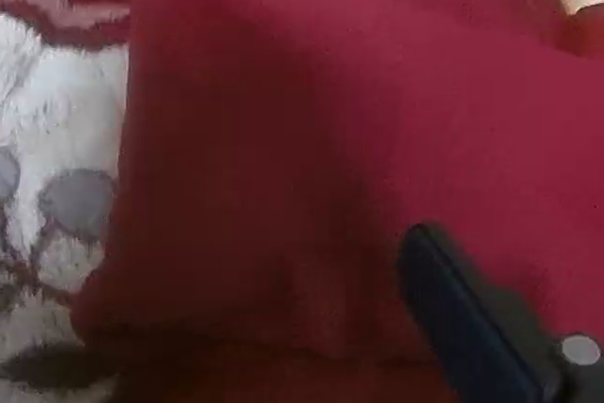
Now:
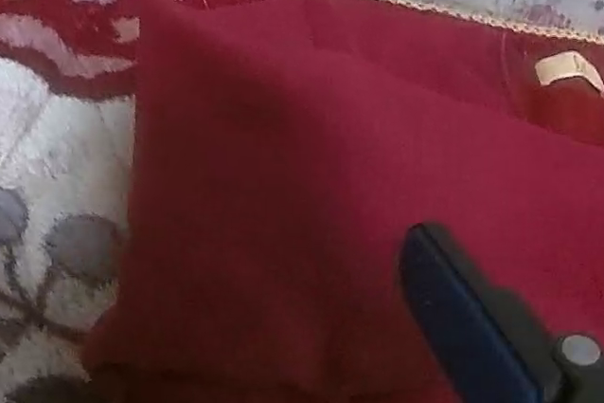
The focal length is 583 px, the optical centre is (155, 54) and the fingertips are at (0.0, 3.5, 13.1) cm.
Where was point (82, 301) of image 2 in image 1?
[79, 260]
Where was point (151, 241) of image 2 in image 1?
[144, 189]
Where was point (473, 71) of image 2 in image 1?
[496, 4]
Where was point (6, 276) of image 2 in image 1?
out of view
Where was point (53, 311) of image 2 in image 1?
[48, 273]
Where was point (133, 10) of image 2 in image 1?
out of view
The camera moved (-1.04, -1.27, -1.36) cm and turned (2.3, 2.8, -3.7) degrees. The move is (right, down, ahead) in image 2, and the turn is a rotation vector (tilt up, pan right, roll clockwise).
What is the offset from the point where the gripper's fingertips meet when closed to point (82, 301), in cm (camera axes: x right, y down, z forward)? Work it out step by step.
Same point in image 1: (79, 260)
Lens distortion: large, but it mostly cancels out here
With the camera's turn undone = (79, 260) rotated by (-2.3, -2.8, 3.7) degrees = (34, 282)
Shift in x = 34 - 82 = -48 px
Pixels from centre = 34 - 155 = -121 px
Depth = (focal length · move right - pixels from centre · move ahead) / shift = (583 · (-1.04) - (-121) · (-1.36)) / (-48) = (-606.32 - 164.56) / (-48) = -770.88 / (-48) = 16.1 cm
Right of the camera ≈ -2.2 cm
Down from the camera ≈ 7.3 cm
Offset = (right, down, depth) - fingertips = (-2.2, 7.3, 16.1) - (0.0, 3.5, 13.1) = (-2.2, 3.8, 3.0) cm
Between the fingers? no
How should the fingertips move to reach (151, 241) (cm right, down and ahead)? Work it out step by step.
Same point in image 1: (144, 189)
Lens distortion: small
With the camera's turn undone = (144, 189) rotated by (-2.3, -2.8, 3.7) degrees = (106, 212)
Shift in x = 106 - 151 = -45 px
Pixels from centre = 106 - 155 = -49 px
Depth = (focal length · move right - pixels from centre · move ahead) / shift = (583 · (-1.04) - (-49) · (-1.36)) / (-45) = (-606.32 - 66.64) / (-45) = -672.96 / (-45) = 15.0 cm
Right of the camera ≈ -0.1 cm
Down from the camera ≈ 5.0 cm
Offset = (right, down, depth) - fingertips = (-0.1, 5.0, 15.0) - (0.0, 3.5, 13.1) = (-0.1, 1.5, 1.9) cm
Between the fingers? no
